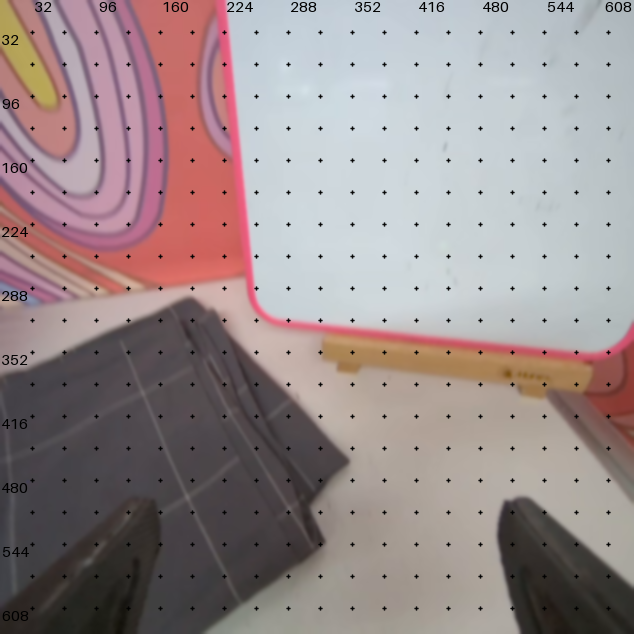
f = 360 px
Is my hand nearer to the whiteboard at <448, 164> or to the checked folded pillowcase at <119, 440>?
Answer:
The whiteboard
